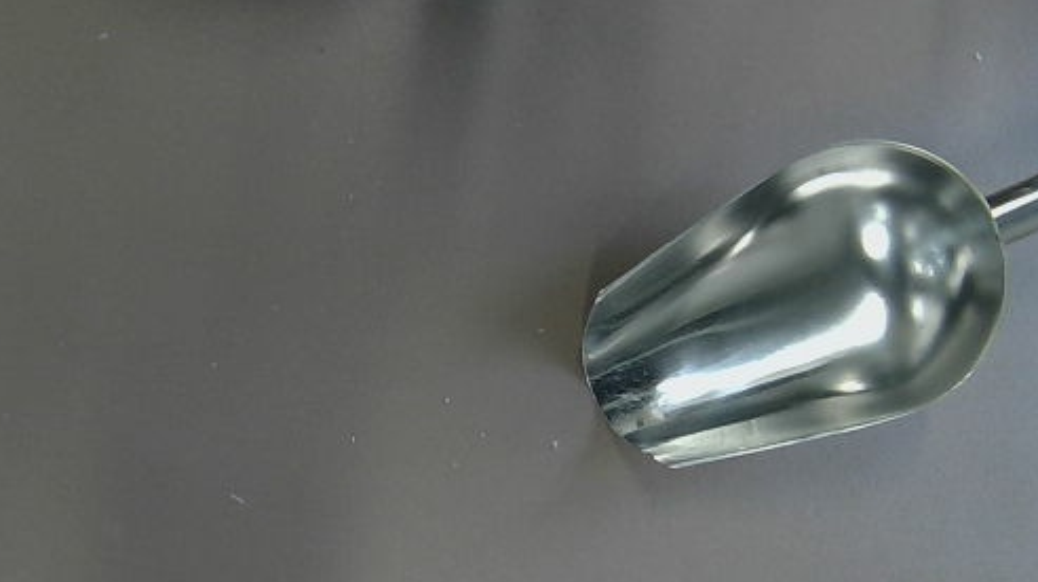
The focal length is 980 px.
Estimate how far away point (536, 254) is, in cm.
36.9
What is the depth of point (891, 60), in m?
0.382
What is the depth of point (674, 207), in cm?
37.4
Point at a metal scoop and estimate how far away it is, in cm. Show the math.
Position in the image: (792, 304)
Edge pixels: (846, 144), (969, 370)
Apparent size = sqrt((969 - 846)**2 + (370 - 144)**2) = 257 px
True size ~ 9.2 cm
Depth = focal length * true size / apparent size = 980 * 9.2 / 257 = 35.1 cm
